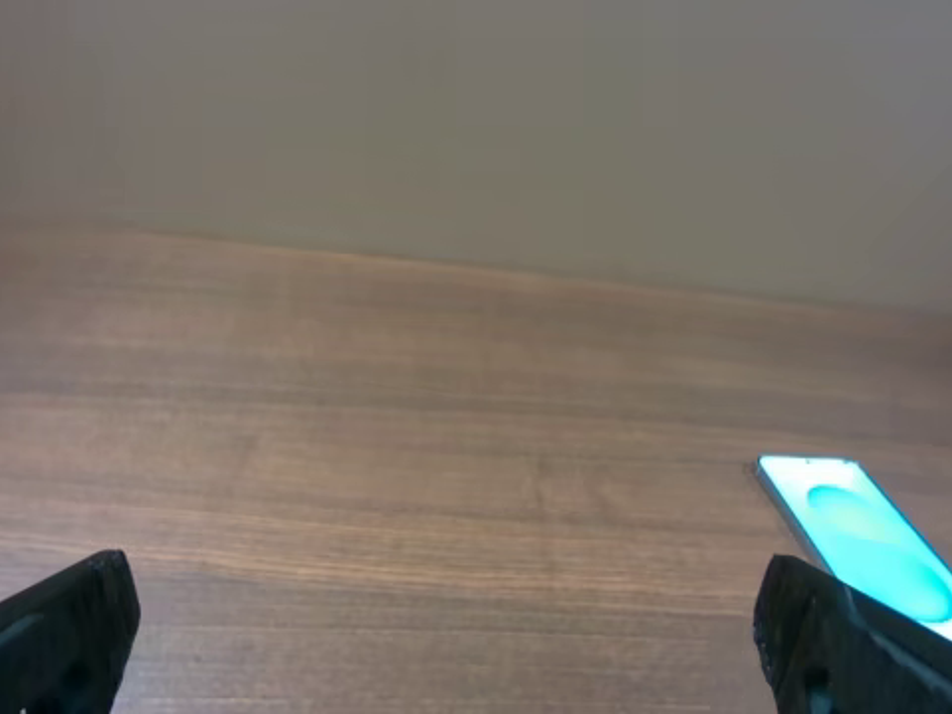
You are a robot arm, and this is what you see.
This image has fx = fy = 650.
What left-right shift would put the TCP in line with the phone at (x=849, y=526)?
Right 8.5 in
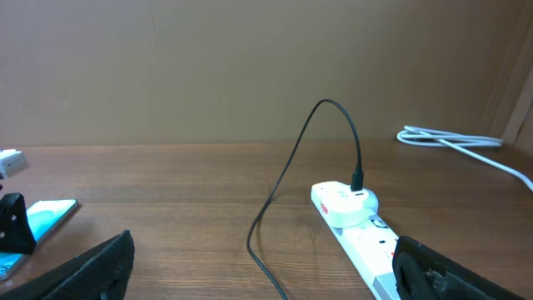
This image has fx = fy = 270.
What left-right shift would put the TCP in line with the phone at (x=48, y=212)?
Left 12.7 in
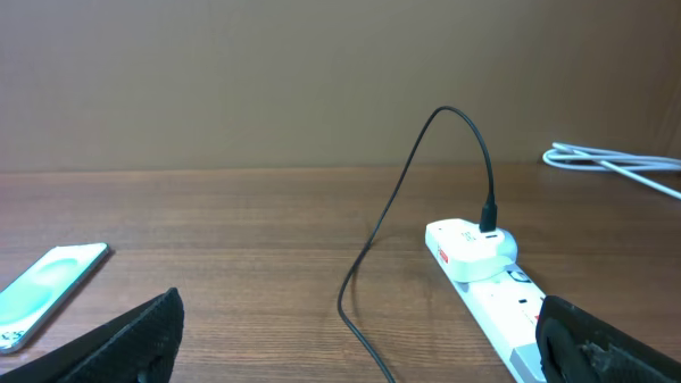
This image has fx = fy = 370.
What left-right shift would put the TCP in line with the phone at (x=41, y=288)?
Left 12.6 in
